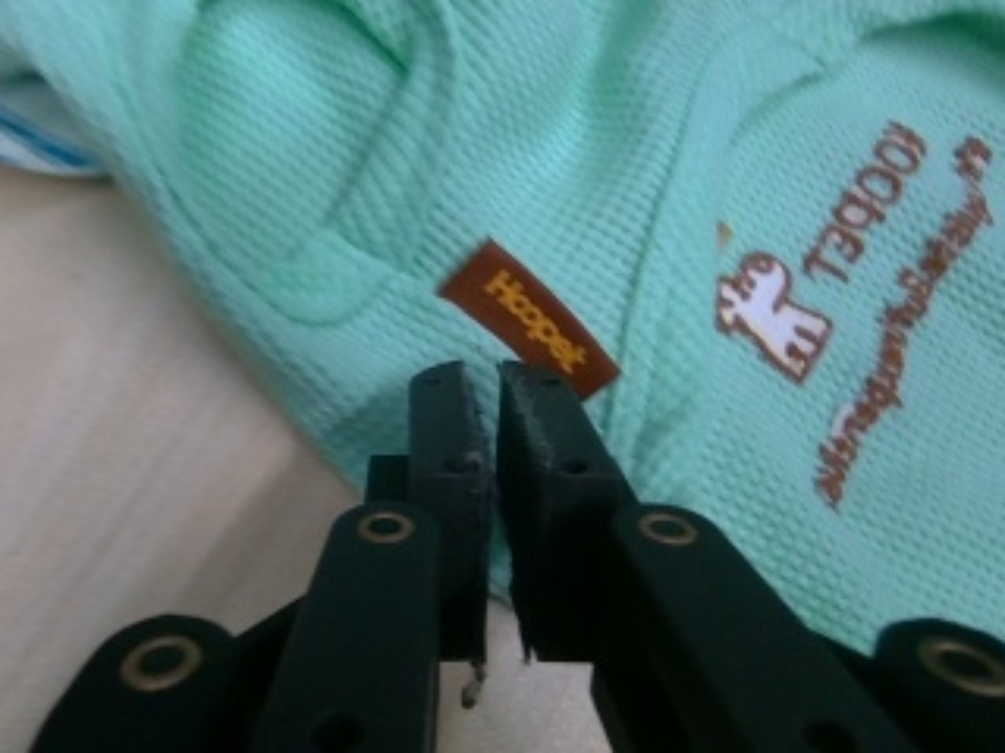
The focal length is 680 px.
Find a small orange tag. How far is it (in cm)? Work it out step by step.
Pixel: (500, 293)
Endpoints: (465, 265), (602, 384)
Size in pixels = √((602 − 465)² + (384 − 265)²) = 181 px
Physical size ≈ 2.7 cm
Distance = focal length × physical size / size in pixels = 680 × 2.7 / 181 = 10.1 cm
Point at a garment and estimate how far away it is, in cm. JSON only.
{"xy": [777, 177], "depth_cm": 12.8}
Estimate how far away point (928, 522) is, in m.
0.109
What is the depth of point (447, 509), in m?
0.075
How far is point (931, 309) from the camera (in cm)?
12.4
